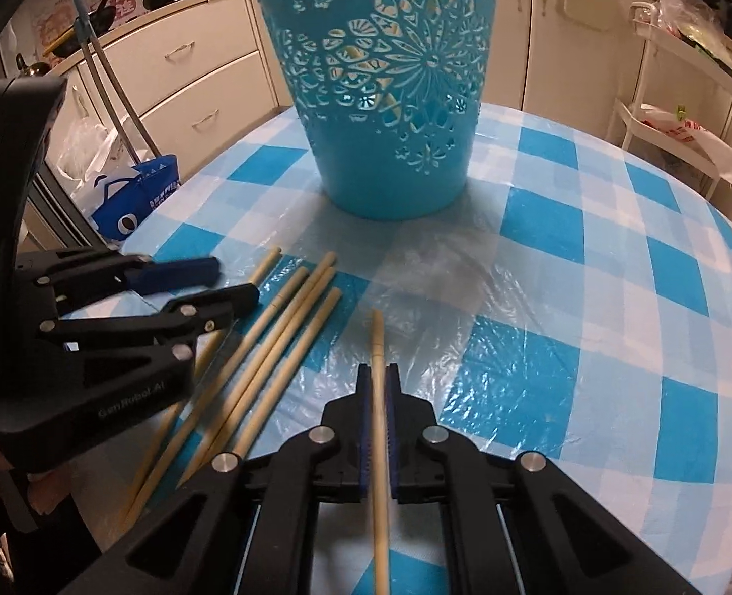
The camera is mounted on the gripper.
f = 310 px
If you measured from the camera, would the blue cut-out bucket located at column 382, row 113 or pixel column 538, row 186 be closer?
The blue cut-out bucket located at column 382, row 113
